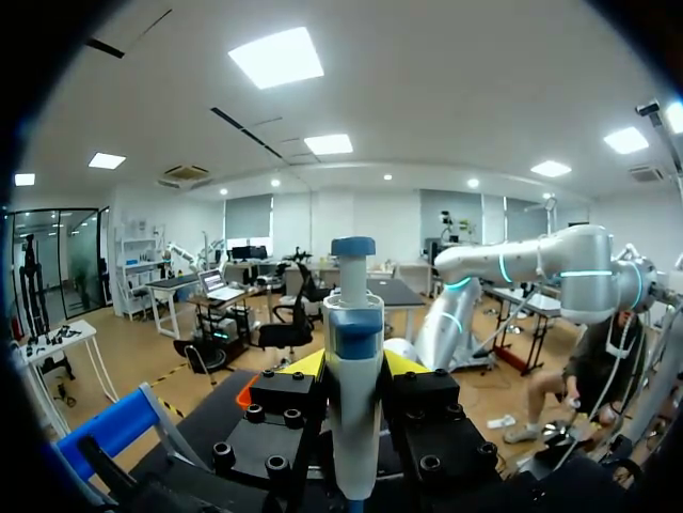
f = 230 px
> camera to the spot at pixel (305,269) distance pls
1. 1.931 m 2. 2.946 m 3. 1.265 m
2.
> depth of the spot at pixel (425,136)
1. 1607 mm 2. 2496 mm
2.
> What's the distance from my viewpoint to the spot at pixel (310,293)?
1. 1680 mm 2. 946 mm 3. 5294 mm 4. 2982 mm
4.
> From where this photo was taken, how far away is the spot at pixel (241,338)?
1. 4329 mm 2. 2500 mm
2.
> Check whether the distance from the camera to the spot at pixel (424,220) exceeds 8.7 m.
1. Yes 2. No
2.
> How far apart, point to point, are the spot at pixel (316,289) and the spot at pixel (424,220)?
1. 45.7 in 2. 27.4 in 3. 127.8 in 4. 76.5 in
3.
